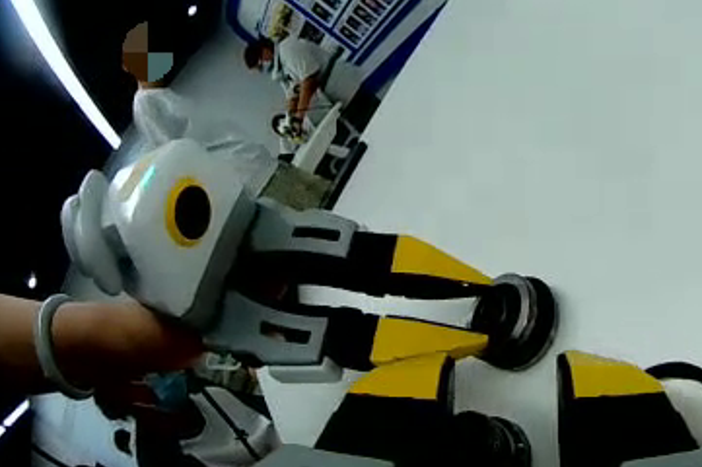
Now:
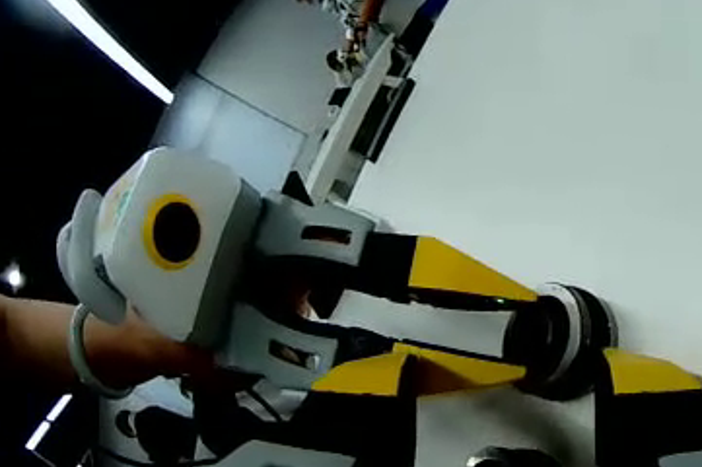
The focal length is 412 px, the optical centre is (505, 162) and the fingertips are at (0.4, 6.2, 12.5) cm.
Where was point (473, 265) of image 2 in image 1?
[444, 257]
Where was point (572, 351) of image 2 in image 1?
[521, 325]
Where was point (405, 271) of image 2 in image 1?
[388, 261]
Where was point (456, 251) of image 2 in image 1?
[429, 246]
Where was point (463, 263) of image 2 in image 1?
[436, 255]
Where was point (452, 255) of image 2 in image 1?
[426, 249]
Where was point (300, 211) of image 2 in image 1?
[289, 215]
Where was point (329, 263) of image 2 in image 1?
[319, 256]
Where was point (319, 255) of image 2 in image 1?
[310, 250]
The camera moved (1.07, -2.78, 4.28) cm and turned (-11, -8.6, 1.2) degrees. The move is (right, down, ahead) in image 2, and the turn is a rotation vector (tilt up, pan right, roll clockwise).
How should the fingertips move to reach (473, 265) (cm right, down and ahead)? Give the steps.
Same point in image 1: (444, 257)
Lens distortion: small
Without the rotation = (444, 257) rotated by (11, 8.6, -1.2) degrees = (508, 176)
Parallax in y = 176 - 265 = -89 px
Pixels from centre = 176 - 162 = 14 px
Depth = (focal length * move down - pixels from centre * move ahead) / parallax = (412 * (-2.78) - 14 * 4.28) / (-89) = (-1145.36 - 59.92) / (-89) = -1205.28 / (-89) = 13.5 cm
Right of the camera = (x - centre x) * depth / focal length = (473 - 505) * 13.5 / 412 = -1.0 cm
Down from the camera = (y - centre y) * depth / focal length = (265 - 162) * 13.5 / 412 = 3.4 cm
Offset = (right, down, depth) - fingertips = (-1.0, 3.4, 13.5) - (0.4, 6.2, 12.5) = (-1.4, -2.8, 1.0) cm
Would closing now pinch that exact spot? no
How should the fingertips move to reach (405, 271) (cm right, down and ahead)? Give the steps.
Same point in image 1: (388, 261)
Lens distortion: small
Without the rotation = (388, 261) rotated by (11, 8.6, -1.2) degrees = (456, 180)
Parallax in y = 180 - 271 = -91 px
Pixels from centre = 180 - 162 = 18 px
Depth = (focal length * move down - pixels from centre * move ahead) / parallax = (412 * (-2.78) - 18 * 4.28) / (-91) = (-1145.36 - 77.04) / (-91) = -1222.4 / (-91) = 13.4 cm
Right of the camera ≈ -3.4 cm
Down from the camera ≈ 3.7 cm
Offset = (right, down, depth) - fingertips = (-3.4, 3.7, 13.4) - (0.4, 6.2, 12.5) = (-3.8, -2.5, 0.9) cm
Would closing now pinch that exact spot? no
